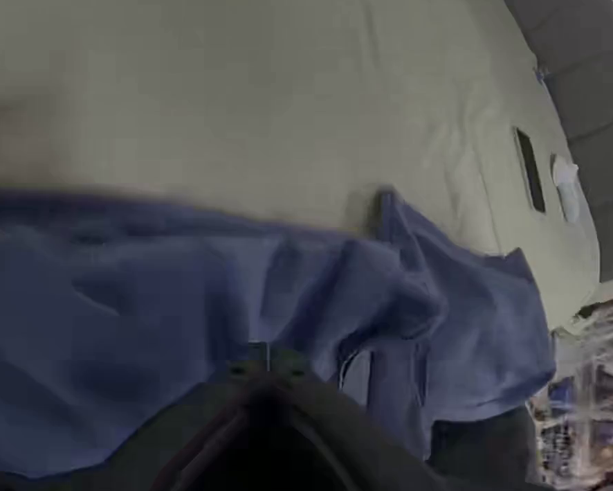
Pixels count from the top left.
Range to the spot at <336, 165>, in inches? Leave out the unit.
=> 10.2
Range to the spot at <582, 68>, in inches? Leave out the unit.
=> 27.9
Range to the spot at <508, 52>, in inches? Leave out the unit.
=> 27.1
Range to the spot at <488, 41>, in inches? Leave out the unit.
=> 24.7
